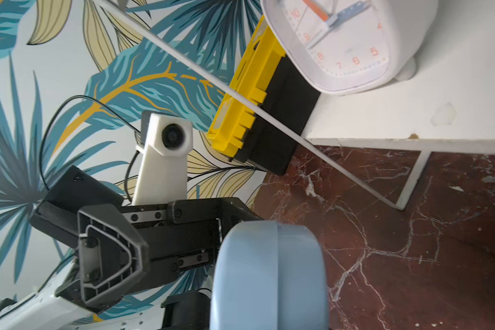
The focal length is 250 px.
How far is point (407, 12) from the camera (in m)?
0.122
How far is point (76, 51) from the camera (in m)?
0.536
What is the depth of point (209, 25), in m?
0.633
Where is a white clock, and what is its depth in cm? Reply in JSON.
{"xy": [348, 31], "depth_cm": 15.2}
